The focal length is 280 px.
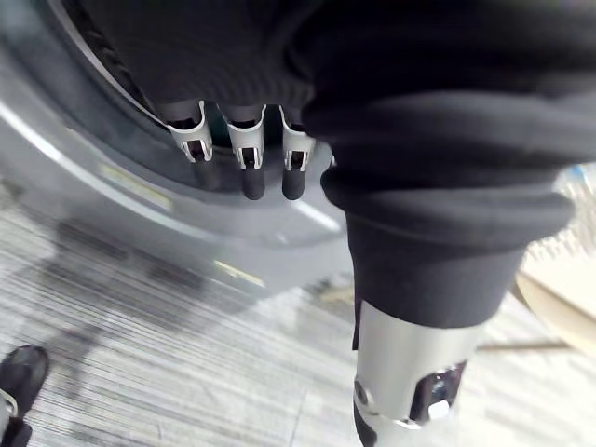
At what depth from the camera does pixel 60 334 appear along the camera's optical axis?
1.434ft

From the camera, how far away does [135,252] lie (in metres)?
0.513

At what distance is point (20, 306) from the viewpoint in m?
0.427

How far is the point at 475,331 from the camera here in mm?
72

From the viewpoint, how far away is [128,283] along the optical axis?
49.4 centimetres

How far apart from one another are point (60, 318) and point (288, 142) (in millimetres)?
525

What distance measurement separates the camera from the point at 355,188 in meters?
0.064

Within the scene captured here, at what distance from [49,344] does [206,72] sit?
0.555m

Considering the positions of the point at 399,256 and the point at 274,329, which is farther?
the point at 274,329

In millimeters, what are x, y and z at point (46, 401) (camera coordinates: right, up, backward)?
(-385, -249, -410)

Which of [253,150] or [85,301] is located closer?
[253,150]

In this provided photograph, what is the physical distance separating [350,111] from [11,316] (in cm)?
60.3

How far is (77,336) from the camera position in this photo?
445 millimetres

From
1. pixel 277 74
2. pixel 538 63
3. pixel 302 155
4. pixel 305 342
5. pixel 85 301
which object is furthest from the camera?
pixel 305 342

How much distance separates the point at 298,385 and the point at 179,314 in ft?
0.885

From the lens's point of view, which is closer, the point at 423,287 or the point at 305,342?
the point at 423,287

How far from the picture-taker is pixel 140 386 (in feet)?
1.499

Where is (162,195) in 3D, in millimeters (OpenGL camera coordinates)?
(-155, 42, -303)

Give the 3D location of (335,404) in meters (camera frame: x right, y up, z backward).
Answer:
(0.062, -0.353, -0.580)

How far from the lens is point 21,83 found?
0.233 m

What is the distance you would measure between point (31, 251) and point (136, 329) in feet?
0.682

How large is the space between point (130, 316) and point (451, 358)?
53.8cm

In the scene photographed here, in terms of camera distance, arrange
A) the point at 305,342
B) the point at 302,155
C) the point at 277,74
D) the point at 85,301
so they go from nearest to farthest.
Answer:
the point at 277,74 → the point at 302,155 → the point at 85,301 → the point at 305,342
